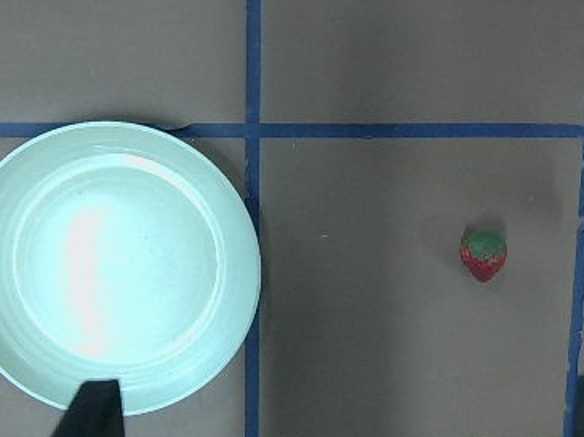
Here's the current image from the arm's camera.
The sideways correction needed to align the end effector with the plate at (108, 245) is 14.4 cm to the left.
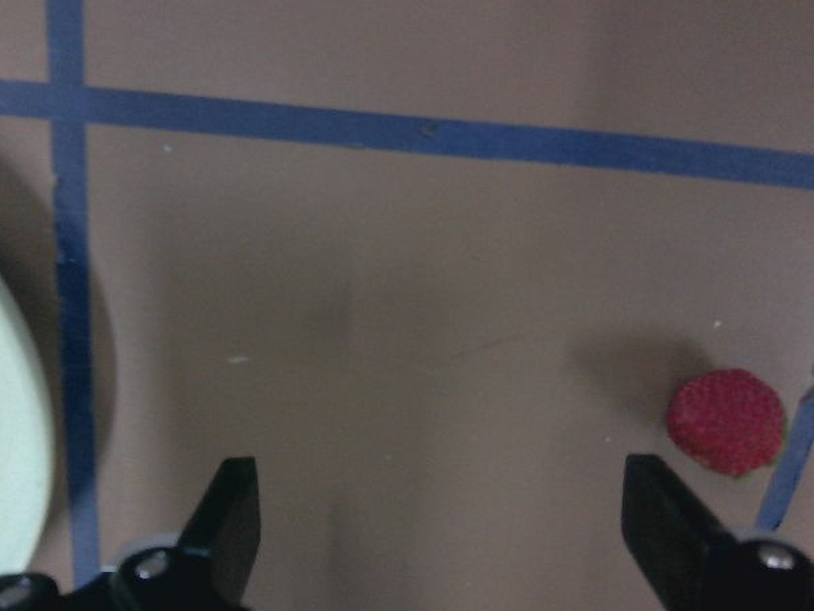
The sideways correction needed to align the end effector with the strawberry is 8.2 cm to the right.
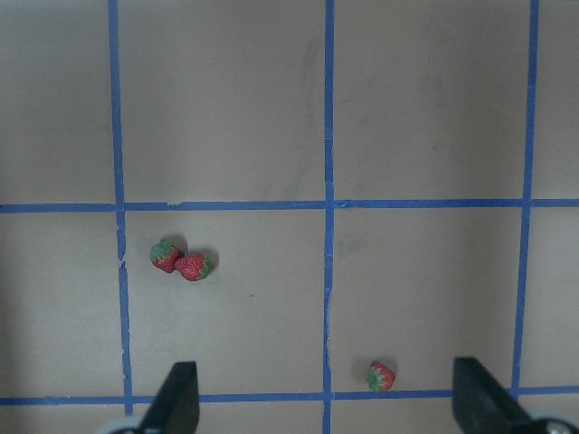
The sideways correction needed to align the end effector with the strawberry at (166, 253) is 15.4 cm to the left.
